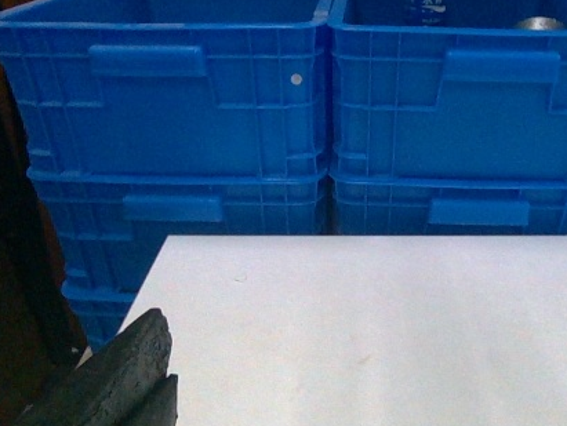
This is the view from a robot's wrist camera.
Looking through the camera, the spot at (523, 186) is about 55 centimeters away.
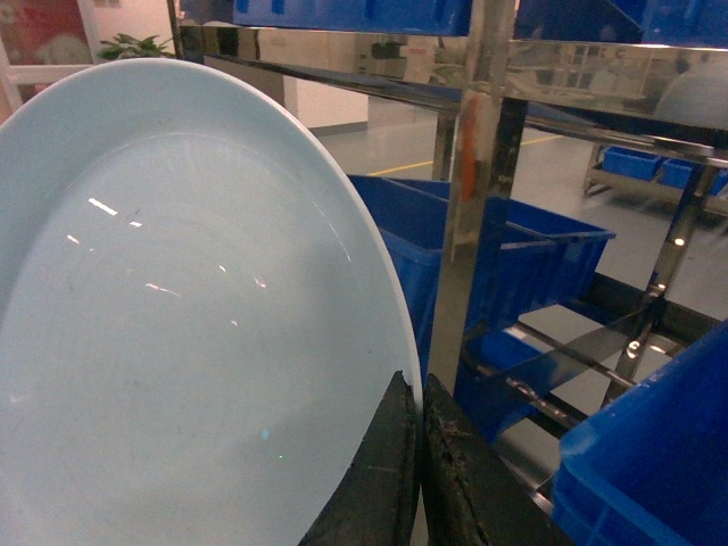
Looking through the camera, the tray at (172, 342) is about 13 centimeters away.
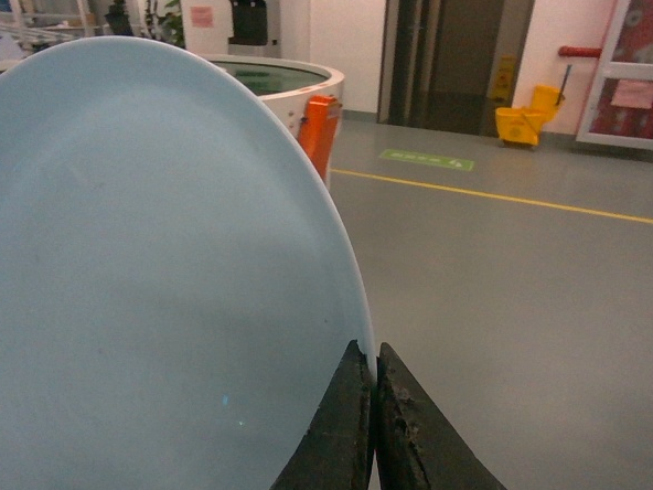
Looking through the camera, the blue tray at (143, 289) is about 14 centimeters away.
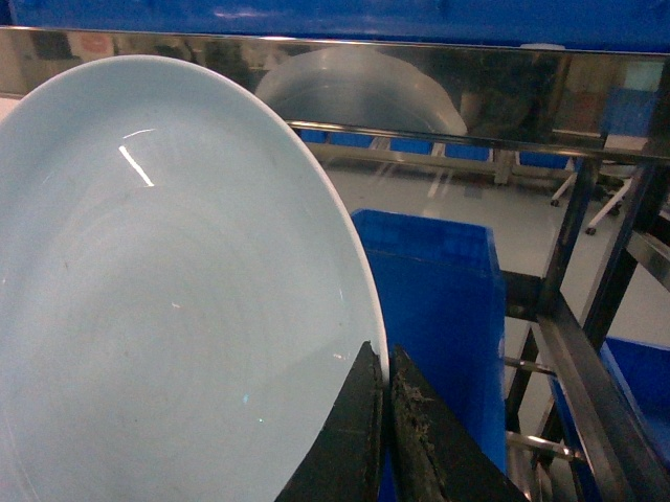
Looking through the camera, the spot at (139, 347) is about 14 centimeters away.
